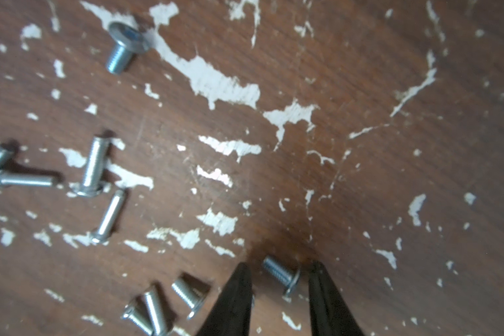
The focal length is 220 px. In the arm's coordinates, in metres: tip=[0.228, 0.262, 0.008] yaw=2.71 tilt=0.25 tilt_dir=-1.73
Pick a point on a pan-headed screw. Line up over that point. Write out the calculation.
Pan-headed screw: at (193, 298)
Where the gripper would land: (279, 277)
Error right in the picture ~ -0.038 m
Error up in the picture ~ -0.011 m
Picture right, in the arm's axes = (cos(yaw), sin(yaw)) = (cos(2.71), sin(2.71)) = (-0.908, 0.418)
Picture up, in the arm's axes = (-sin(yaw), cos(yaw)) = (-0.418, -0.908)
Move = error right * picture right + error up * picture up = -0.038 * (-0.908, 0.418) + (-0.011) * (-0.418, -0.908) = (0.039, -0.006) m
New position = tip + move = (0.228, 0.262) + (0.039, -0.006) = (0.267, 0.256) m
Distance to move = sqrt(0.039**2 + (-0.006)**2) = 0.039 m
Already lined up (within 0.02 m)? 0.039 >= 0.02, so no
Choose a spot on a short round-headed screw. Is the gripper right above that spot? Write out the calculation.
Short round-headed screw: at (100, 235)
Where the gripper would land: (279, 277)
Error right in the picture ~ -0.077 m
Error up in the picture ~ 0.016 m
Picture right, in the arm's axes = (cos(yaw), sin(yaw)) = (cos(2.71), sin(2.71)) = (-0.908, 0.418)
Picture up, in the arm's axes = (-sin(yaw), cos(yaw)) = (-0.418, -0.908)
Move = error right * picture right + error up * picture up = -0.077 * (-0.908, 0.418) + 0.016 * (-0.418, -0.908) = (0.063, -0.047) m
New position = tip + move = (0.228, 0.262) + (0.063, -0.047) = (0.291, 0.215) m
Distance to move = sqrt(0.063**2 + (-0.047)**2) = 0.079 m
Lined up (within 0.02 m)? 0.079 >= 0.02, so no
